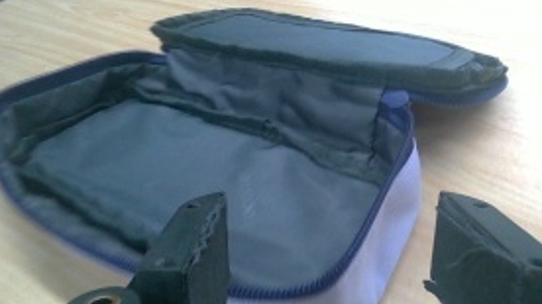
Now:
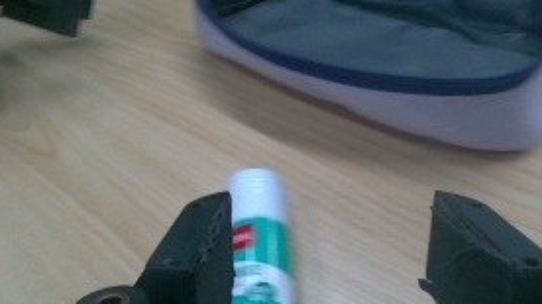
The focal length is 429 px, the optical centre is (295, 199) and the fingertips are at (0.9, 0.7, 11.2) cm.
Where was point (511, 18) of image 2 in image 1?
[355, 137]
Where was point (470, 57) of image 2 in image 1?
[311, 191]
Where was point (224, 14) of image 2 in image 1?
[45, 137]
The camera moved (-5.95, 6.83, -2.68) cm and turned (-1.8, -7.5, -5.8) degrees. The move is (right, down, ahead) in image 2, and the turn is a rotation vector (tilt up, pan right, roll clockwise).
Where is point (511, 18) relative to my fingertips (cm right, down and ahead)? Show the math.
Same point in image 1: (355, 137)
Lens distortion: small
With the camera's turn undone = (355, 137) rotated by (1.8, 7.5, 5.8) degrees = (421, 131)
Shift in y = 131 - 18 = 113 px
Pixels from centre = 131 - 199 = -68 px
Depth = (focal length * move down - pixels from centre * move ahead) / shift = (429 * 6.83 - (-68) * (-2.68)) / 113 = (2930.07 - 182.24) / 113 = 2747.83 / 113 = 24.3 cm
Right of the camera: about 12.4 cm
Down from the camera: about -10.4 cm
Offset = (right, down, depth) - fingertips = (12.4, -10.4, 24.3) - (0.9, 0.7, 11.2) = (11.5, -11.1, 13.1) cm
Between the fingers? no
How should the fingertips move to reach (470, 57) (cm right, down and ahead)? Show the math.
Same point in image 1: (311, 191)
Lens distortion: small
With the camera's turn undone = (311, 191) rotated by (1.8, 7.5, 5.8) degrees = (369, 182)
Shift in y = 182 - 57 = 125 px
Pixels from centre = 182 - 199 = -17 px
Depth = (focal length * move down - pixels from centre * move ahead) / shift = (429 * 6.83 - (-17) * (-2.68)) / 125 = (2930.07 - 45.56) / 125 = 2884.51 / 125 = 23.1 cm
Right of the camera = (x - centre x) * depth / focal length = (470 - 295) * 23.1 / 429 = 9.4 cm
Down from the camera = (y - centre y) * depth / focal length = (57 - 199) * 23.1 / 429 = -7.6 cm
Offset = (right, down, depth) - fingertips = (9.4, -7.6, 23.1) - (0.9, 0.7, 11.2) = (8.5, -8.3, 11.9) cm
Between the fingers? no
